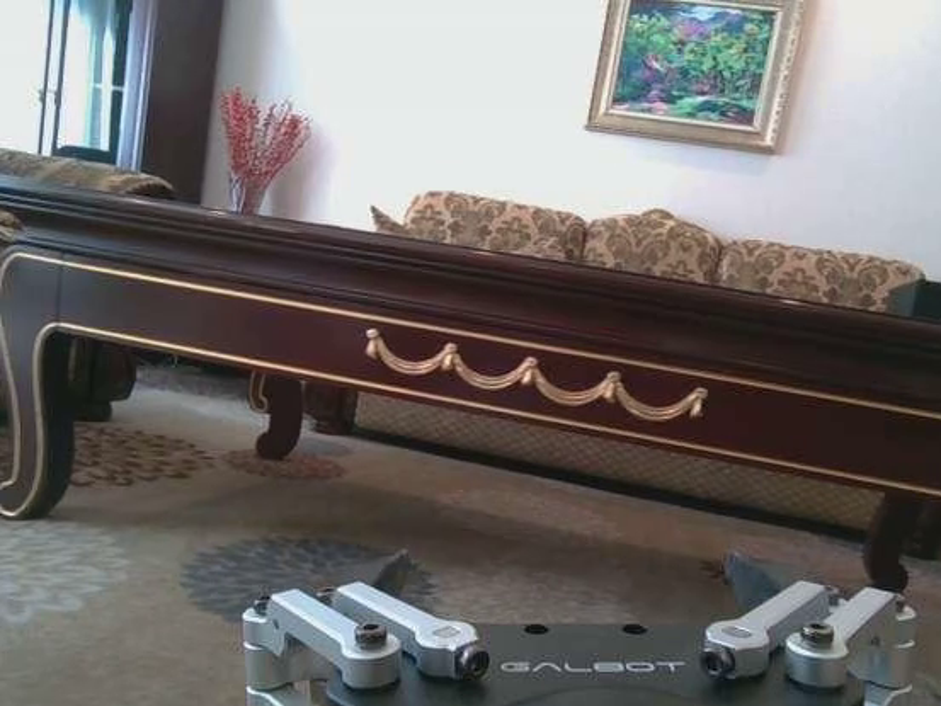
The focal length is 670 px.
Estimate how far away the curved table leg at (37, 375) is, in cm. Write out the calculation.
Actual span ≈ 39.4 cm
Endpoints: (37, 262), (37, 516)
Apparent span = 516 - 262 = 254 px
Distance from the camera = focal length × actual span / apparent span = 670 × 39.4 / 254 = 103.9 cm
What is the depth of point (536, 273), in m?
0.828
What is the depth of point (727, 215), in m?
2.814
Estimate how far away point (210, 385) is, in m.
2.654
